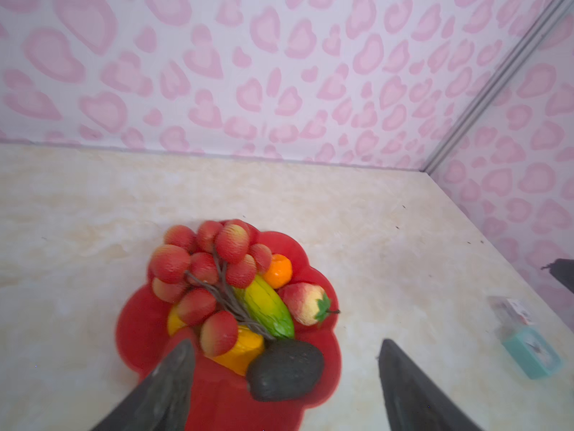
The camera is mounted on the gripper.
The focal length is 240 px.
Estimate how far from the lens the dark avocado at 285,369 is. In cm, please.
Maybe 24.1 centimeters.
Where along the depth axis is the strawberry at 305,303, counting from the camera? In cm, please.
About 30.2 centimeters from the camera.
Would the small teal box at 531,347 be farther from the viewpoint than the yellow-orange fruit at 241,349?
Yes.
Of point 23,69 and the yellow-green oblong fruit at 266,306, which lies nearer to the camera?
The yellow-green oblong fruit at 266,306 sits closer.
